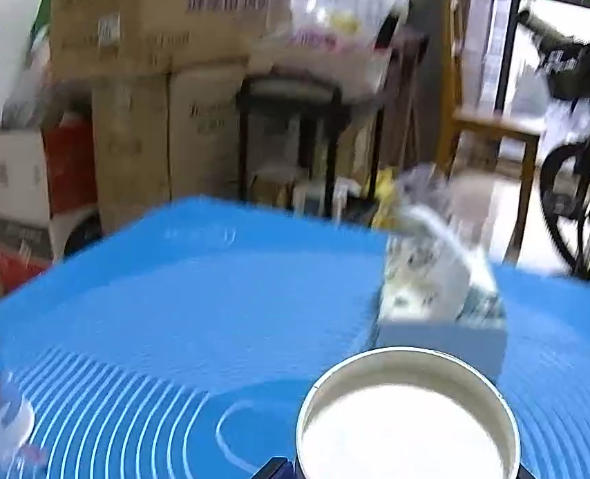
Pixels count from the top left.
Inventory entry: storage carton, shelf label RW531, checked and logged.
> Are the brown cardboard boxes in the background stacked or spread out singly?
Stacked up
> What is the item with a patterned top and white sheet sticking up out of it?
It is a tissue box with a tissue pulled partway out.
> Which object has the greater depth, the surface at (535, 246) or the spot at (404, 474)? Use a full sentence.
Of the surface at (535, 246) and the spot at (404, 474), the more distant from the viewpoint is the surface at (535, 246).
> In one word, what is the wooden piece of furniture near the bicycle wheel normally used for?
Sitting
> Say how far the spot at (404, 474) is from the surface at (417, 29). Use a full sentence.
The direct distance between the spot at (404, 474) and the surface at (417, 29) works out to 1855 millimeters.
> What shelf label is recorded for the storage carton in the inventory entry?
The shelf label recorded for the storage carton is RW531.
